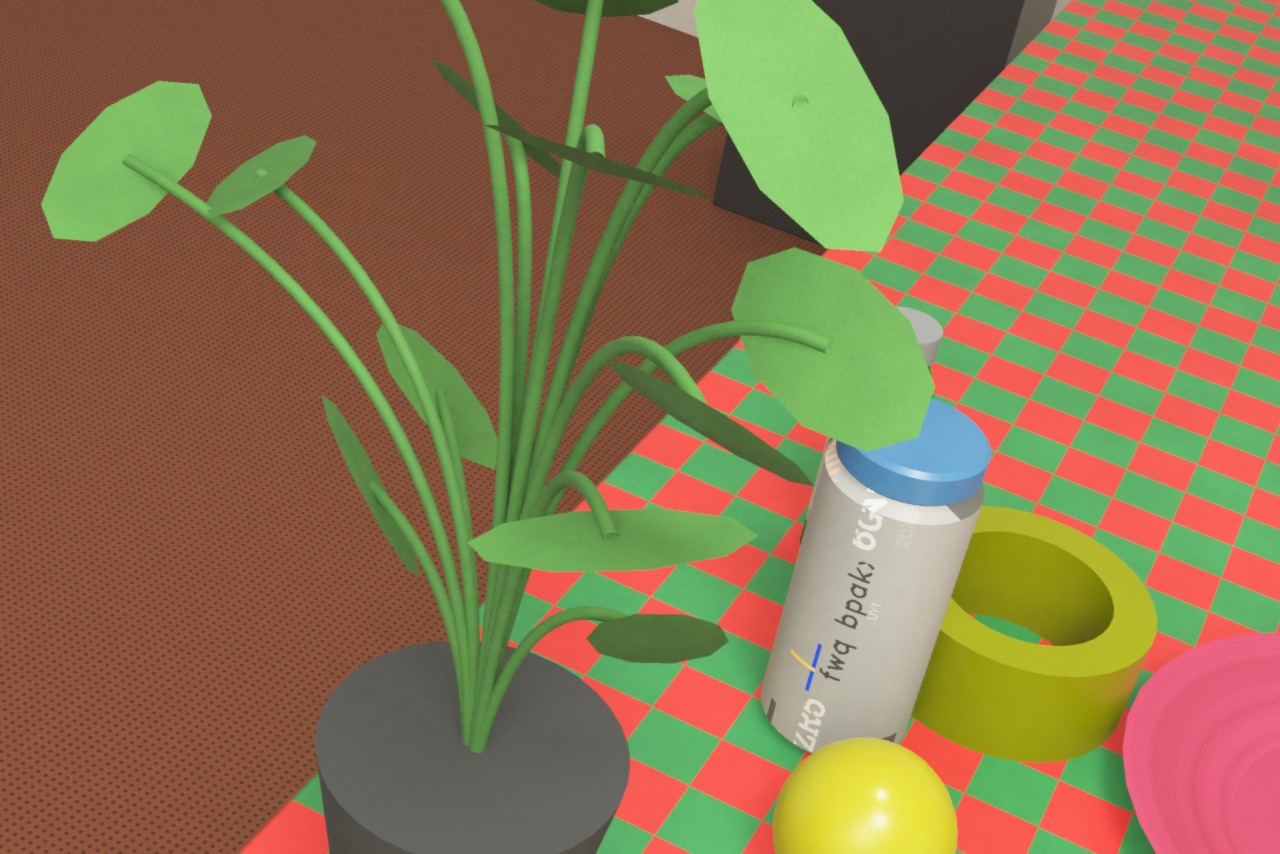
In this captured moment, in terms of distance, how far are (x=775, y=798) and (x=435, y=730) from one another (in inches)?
7.20

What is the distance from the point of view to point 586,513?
0.449 metres

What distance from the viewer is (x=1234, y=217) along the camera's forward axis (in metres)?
1.259

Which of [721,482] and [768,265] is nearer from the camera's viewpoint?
[768,265]

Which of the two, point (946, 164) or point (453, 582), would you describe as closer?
point (453, 582)

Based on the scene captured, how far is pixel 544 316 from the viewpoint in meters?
0.476

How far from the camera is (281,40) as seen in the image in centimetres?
305.6

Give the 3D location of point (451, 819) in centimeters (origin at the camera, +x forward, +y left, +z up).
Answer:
(56.5, 5.8, -12.0)

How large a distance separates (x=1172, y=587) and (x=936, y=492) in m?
0.269

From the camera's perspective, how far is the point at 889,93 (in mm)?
2611

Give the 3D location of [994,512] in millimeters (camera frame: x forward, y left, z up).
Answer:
(830, -159, -38)

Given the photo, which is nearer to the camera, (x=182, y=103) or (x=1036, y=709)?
(x=182, y=103)

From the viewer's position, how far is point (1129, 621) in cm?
77.9

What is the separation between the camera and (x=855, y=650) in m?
0.710

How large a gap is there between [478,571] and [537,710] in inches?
55.14

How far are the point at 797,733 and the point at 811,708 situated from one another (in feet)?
0.052

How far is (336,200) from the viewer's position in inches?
103.77

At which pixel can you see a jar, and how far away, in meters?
(874, 582), 0.691 meters
